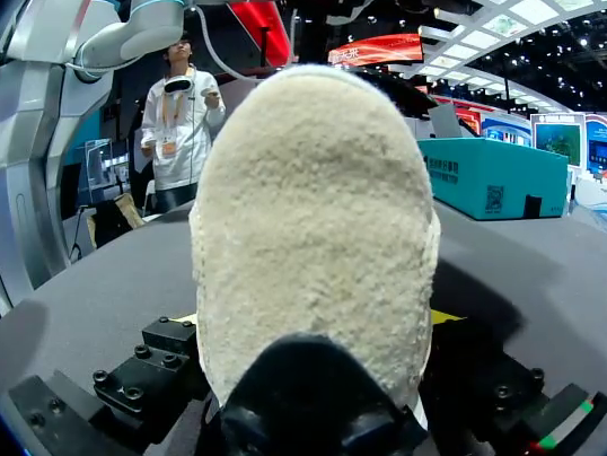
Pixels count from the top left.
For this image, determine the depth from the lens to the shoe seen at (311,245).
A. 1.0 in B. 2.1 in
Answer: B. 2.1 in
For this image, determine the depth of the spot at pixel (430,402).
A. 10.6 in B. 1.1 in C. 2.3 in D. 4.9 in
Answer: C. 2.3 in
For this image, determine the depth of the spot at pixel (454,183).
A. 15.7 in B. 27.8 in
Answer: A. 15.7 in
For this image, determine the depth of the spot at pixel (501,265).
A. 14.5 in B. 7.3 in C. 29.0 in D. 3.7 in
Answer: B. 7.3 in
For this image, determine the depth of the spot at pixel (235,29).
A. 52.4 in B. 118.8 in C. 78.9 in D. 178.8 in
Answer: B. 118.8 in
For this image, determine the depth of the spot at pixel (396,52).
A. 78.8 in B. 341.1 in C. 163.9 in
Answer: C. 163.9 in
